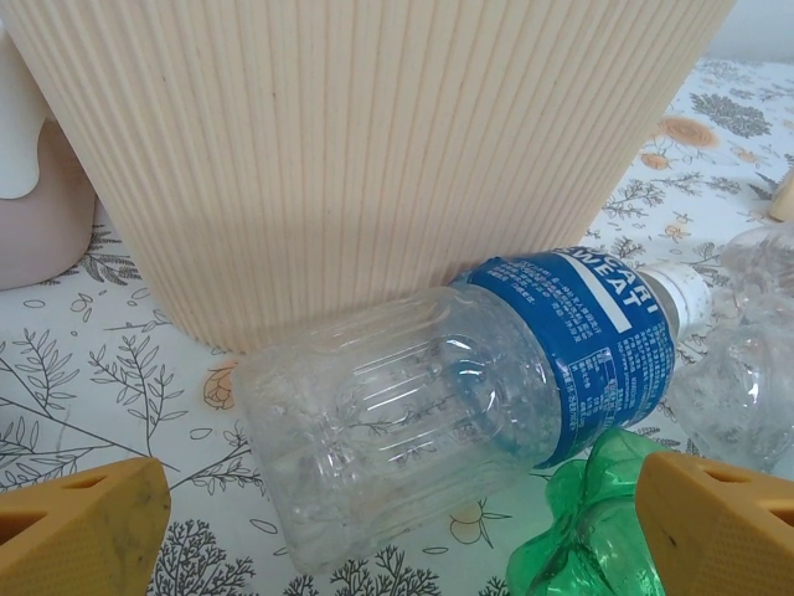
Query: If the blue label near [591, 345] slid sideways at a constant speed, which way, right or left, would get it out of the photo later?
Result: Left.
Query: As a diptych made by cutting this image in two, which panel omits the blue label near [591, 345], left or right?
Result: Left.
